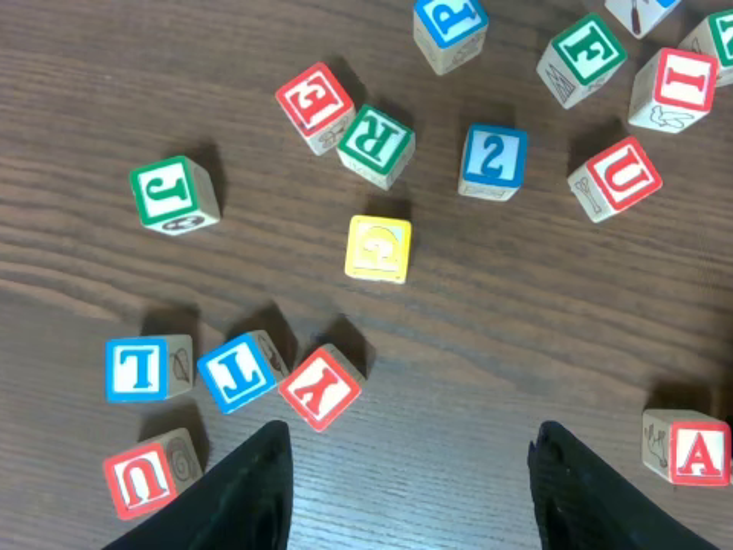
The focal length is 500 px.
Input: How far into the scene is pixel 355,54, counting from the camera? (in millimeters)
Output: 284 millimeters.
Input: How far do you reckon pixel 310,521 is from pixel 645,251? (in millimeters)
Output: Close to 235 millimeters.
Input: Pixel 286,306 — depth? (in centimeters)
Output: 27.8 centimeters, roughly.
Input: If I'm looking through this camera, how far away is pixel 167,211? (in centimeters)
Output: The depth is 25.5 centimeters.
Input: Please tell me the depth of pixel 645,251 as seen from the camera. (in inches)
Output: Maybe 10.4 inches.
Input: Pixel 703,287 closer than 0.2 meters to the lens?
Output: Nope.
